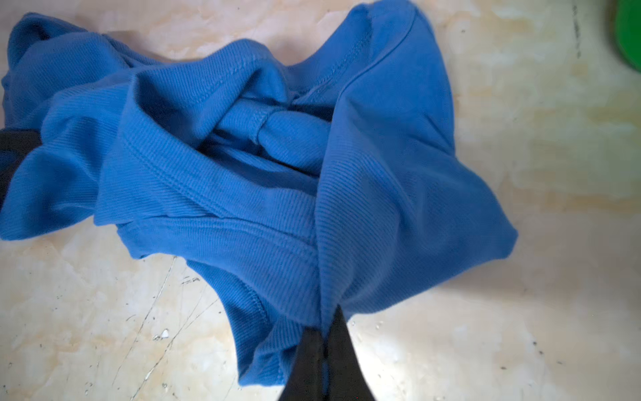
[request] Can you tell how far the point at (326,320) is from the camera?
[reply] 80 millimetres.
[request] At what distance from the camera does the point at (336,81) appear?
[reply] 158 millimetres.
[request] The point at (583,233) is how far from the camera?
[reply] 131 millimetres.
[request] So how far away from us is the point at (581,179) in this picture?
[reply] 134 millimetres.
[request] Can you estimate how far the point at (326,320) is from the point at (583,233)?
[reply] 161 millimetres.
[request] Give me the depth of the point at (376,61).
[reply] 135 millimetres.
